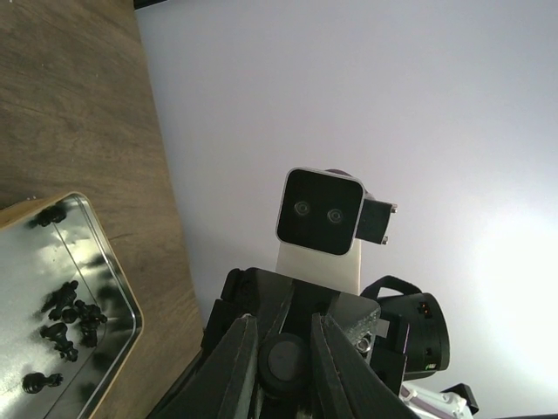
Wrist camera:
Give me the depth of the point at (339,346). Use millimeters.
About 73 millimeters.

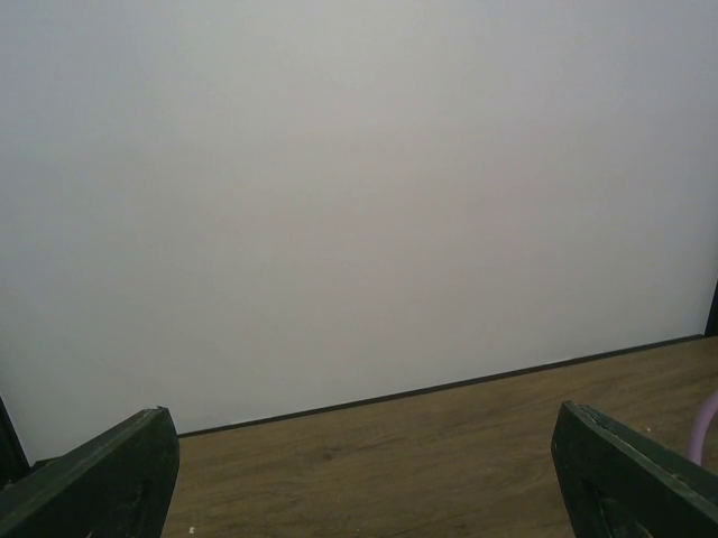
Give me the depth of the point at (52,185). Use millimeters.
About 518 millimeters.

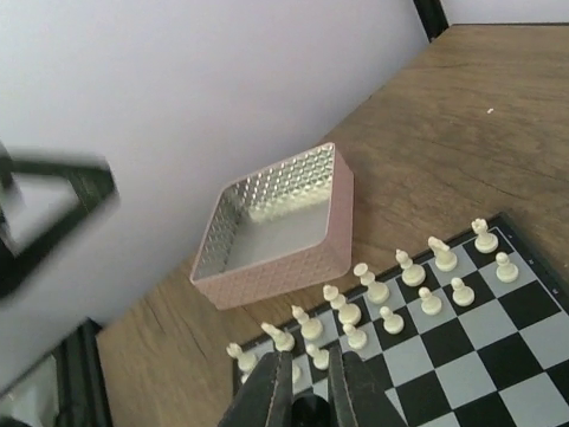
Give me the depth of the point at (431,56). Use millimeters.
About 682 millimeters.

